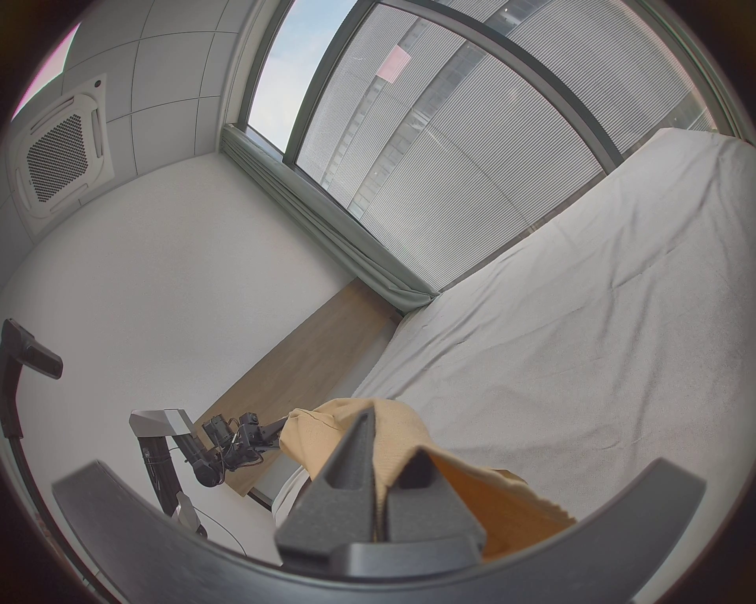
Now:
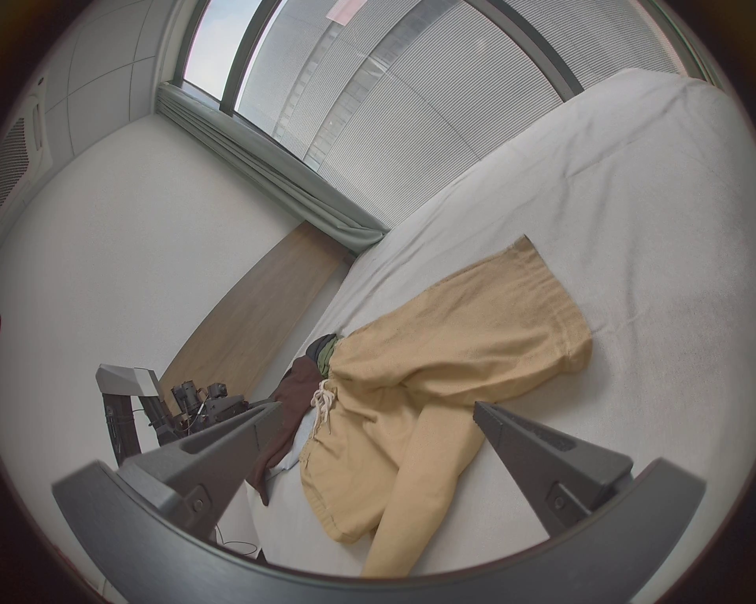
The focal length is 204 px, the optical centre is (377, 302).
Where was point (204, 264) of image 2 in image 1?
[262, 310]
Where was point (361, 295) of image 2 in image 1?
[414, 365]
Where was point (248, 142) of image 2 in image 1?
[309, 199]
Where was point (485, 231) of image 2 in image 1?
[539, 332]
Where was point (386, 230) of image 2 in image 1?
[434, 294]
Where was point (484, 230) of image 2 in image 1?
[538, 331]
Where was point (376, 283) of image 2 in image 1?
[430, 356]
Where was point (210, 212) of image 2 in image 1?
[270, 260]
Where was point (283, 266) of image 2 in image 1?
[335, 321]
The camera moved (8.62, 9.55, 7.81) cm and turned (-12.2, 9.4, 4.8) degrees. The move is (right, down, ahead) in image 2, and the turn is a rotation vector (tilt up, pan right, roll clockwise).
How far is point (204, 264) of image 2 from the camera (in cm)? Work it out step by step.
Match in image 1: (262, 310)
Lens distortion: too large to triangulate
Depth ≈ 90.1 cm
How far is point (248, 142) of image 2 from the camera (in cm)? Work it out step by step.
Match in image 1: (309, 199)
Lens distortion: too large to triangulate
Depth ≈ 96.4 cm
